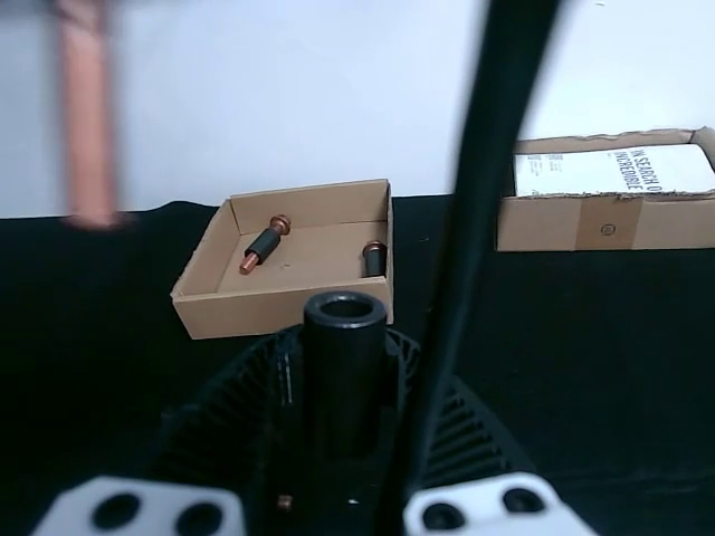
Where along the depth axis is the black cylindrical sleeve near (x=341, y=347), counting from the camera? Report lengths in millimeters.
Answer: 107mm
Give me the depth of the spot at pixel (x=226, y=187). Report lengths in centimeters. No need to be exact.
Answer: 53cm
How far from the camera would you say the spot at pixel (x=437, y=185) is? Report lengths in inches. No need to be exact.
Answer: 19in
